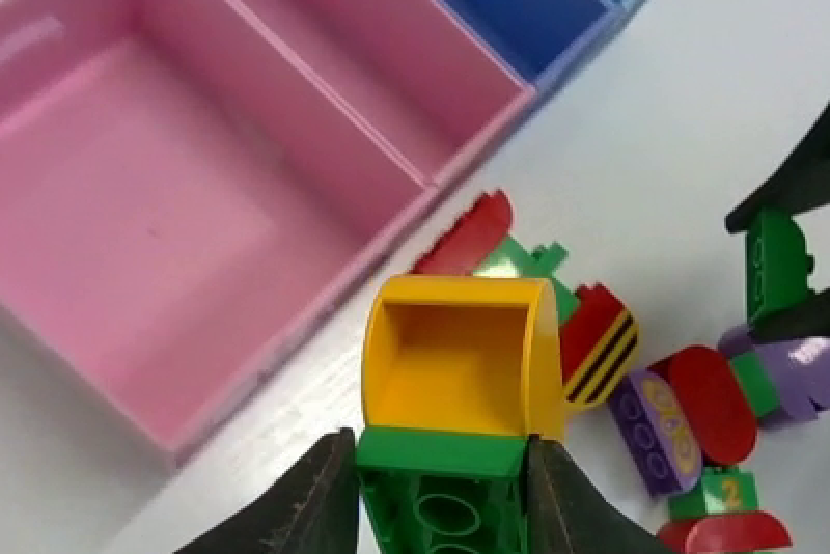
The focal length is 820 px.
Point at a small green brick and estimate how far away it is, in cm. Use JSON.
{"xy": [725, 488], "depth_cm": 39.6}
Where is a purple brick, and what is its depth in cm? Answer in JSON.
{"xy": [654, 430], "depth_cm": 39.3}
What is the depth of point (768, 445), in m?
0.449
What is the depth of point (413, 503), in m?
0.150
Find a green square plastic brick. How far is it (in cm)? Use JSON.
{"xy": [443, 492], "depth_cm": 14.6}
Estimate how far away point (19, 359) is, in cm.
33.4
